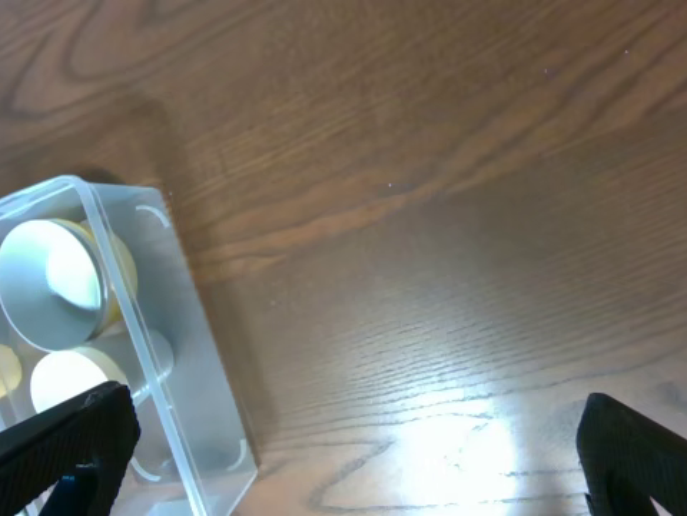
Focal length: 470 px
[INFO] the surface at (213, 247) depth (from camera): 424 millimetres.
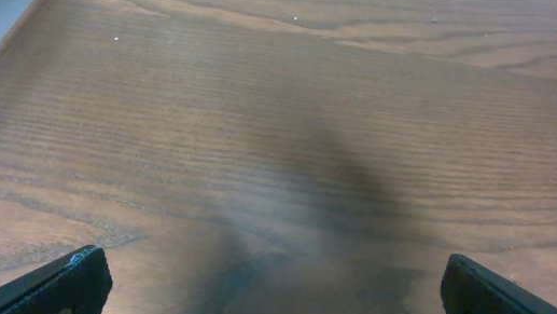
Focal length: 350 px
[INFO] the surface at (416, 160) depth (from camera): 242 millimetres.
